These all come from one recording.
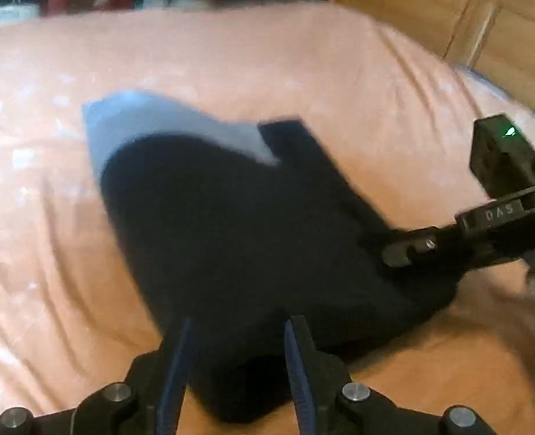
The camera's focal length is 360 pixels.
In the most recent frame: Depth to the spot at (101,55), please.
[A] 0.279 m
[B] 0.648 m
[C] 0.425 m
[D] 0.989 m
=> [B] 0.648 m
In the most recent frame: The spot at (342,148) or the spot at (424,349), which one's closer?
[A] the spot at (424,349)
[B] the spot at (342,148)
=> [A] the spot at (424,349)
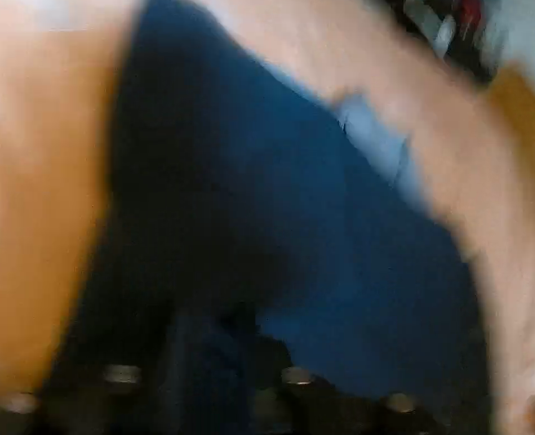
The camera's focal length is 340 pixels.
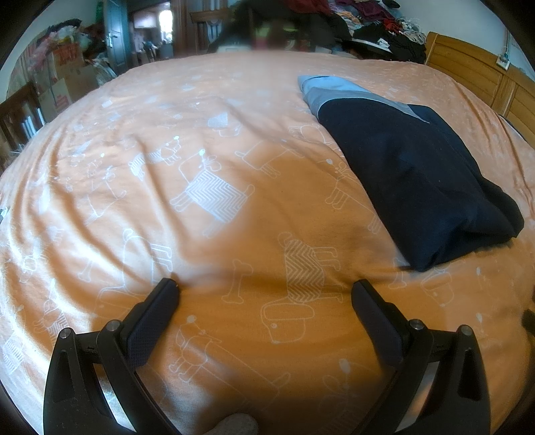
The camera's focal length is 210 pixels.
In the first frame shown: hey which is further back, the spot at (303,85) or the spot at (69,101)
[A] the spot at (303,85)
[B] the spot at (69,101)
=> [A] the spot at (303,85)
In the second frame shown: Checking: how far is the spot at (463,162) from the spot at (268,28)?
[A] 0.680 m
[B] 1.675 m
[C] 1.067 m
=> [A] 0.680 m
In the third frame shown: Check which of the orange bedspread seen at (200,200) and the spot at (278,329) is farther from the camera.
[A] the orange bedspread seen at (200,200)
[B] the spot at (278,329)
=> [A] the orange bedspread seen at (200,200)
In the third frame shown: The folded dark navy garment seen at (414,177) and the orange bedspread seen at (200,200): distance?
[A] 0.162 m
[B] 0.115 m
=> [A] 0.162 m
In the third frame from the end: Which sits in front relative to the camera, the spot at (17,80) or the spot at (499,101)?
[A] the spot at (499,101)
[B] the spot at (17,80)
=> [B] the spot at (17,80)
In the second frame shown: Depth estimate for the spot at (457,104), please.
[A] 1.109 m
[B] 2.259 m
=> [A] 1.109 m
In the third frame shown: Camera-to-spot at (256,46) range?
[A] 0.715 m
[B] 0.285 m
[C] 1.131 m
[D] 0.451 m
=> [C] 1.131 m
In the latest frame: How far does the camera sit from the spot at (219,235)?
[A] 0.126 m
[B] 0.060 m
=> [A] 0.126 m
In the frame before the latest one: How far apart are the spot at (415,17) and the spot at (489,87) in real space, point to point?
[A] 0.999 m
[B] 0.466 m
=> [B] 0.466 m
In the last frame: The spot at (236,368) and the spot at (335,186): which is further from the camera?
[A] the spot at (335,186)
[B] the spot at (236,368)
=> [A] the spot at (335,186)
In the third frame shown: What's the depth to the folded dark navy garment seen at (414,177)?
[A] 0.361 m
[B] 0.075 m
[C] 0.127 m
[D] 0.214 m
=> [C] 0.127 m
